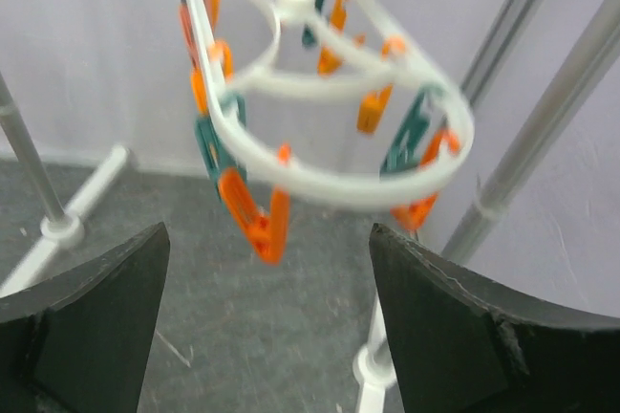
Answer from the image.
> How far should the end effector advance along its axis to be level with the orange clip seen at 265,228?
Roughly 0.031 m
